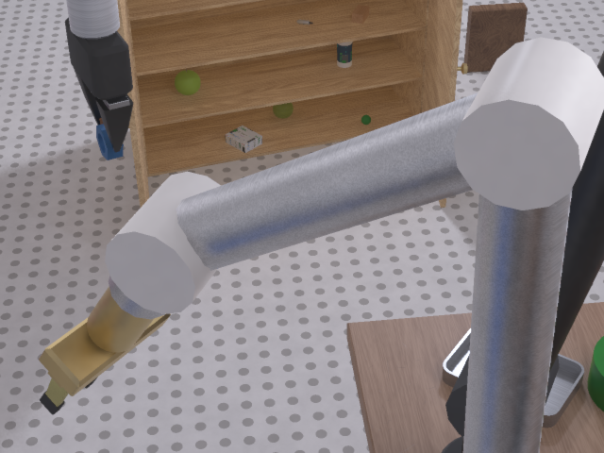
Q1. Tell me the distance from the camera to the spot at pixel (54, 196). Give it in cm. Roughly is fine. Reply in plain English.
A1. It's about 282 centimetres away.

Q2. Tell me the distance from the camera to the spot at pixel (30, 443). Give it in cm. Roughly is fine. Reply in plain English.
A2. It's about 214 centimetres away.

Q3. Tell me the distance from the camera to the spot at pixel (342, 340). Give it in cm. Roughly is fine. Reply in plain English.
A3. It's about 237 centimetres away.

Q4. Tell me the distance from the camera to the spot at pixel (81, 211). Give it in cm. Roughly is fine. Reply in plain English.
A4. It's about 276 centimetres away.

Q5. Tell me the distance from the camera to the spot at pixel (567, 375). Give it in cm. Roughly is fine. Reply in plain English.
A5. It's about 126 centimetres away.

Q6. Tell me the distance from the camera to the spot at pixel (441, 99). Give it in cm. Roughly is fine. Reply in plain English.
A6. It's about 268 centimetres away.

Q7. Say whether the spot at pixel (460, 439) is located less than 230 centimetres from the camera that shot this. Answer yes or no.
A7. Yes.

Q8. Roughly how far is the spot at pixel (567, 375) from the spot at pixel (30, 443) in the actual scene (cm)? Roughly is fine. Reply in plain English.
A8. They're about 126 centimetres apart.

